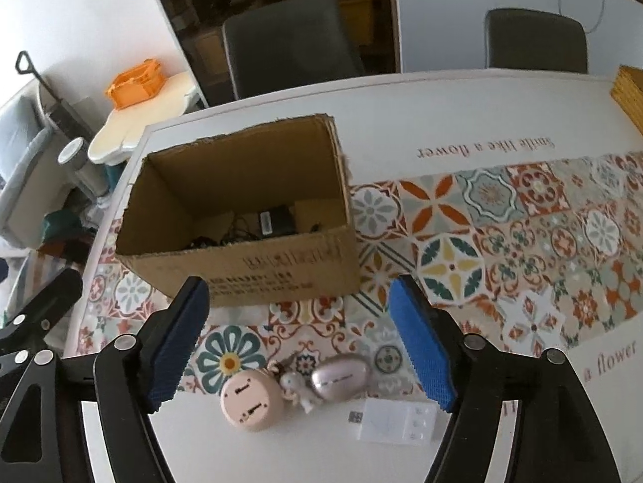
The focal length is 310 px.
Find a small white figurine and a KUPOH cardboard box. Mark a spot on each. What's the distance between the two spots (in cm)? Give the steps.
Small white figurine: at (293, 382), depth ≈ 27.4 cm
KUPOH cardboard box: at (210, 189), depth ≈ 39.6 cm
Difference across the image ≈ 23.0 cm
Depth difference = 39.6 - 27.4 = 12.2 cm
Distance = √(difference across the image² + depth difference²) = √(23.0² + 12.2²) = 26.0 cm
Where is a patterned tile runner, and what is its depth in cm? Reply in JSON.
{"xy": [537, 257], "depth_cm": 30.7}
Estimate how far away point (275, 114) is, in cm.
60.1
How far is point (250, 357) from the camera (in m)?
0.323
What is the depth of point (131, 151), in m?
1.181
